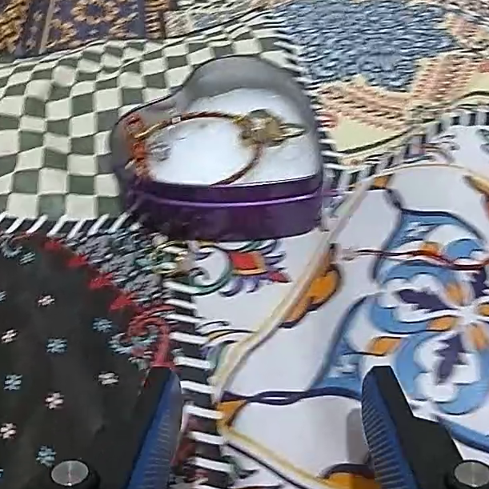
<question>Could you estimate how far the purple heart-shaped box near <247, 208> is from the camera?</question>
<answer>0.205 m</answer>
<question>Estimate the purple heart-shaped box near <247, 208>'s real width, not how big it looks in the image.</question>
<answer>0.094 m</answer>
